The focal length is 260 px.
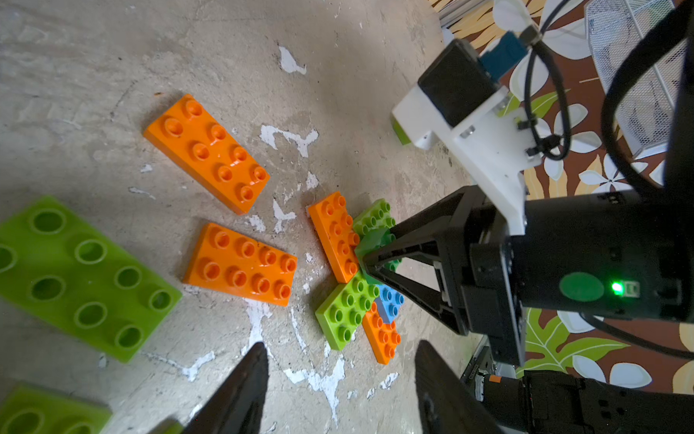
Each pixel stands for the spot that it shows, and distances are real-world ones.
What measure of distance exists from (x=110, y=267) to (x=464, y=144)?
17.1 centimetres

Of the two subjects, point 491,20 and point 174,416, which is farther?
point 491,20

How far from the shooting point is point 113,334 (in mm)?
105

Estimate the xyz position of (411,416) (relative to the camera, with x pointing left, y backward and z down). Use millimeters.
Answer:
(-69, -284, 201)

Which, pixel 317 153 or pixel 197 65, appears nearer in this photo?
pixel 197 65

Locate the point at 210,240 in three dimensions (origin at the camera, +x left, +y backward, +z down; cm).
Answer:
(7.3, -13.8, 1.2)

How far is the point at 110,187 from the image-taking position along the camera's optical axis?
0.12 metres

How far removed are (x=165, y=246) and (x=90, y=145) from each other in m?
0.05

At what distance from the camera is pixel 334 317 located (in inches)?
7.25

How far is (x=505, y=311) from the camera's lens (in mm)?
121

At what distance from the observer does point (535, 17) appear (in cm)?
59.3

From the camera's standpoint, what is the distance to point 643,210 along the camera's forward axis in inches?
4.52

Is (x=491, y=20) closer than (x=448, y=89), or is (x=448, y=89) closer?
(x=448, y=89)

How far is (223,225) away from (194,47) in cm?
10.5

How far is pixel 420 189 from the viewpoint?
39.2cm

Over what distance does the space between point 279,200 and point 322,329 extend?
9.3cm

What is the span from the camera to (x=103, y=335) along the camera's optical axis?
0.10 metres

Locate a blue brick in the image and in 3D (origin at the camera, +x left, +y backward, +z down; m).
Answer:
[390, 302], at (-0.041, -0.250, 0.076)

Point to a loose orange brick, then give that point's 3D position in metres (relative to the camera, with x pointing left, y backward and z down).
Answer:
(240,262), at (0.062, -0.151, 0.025)
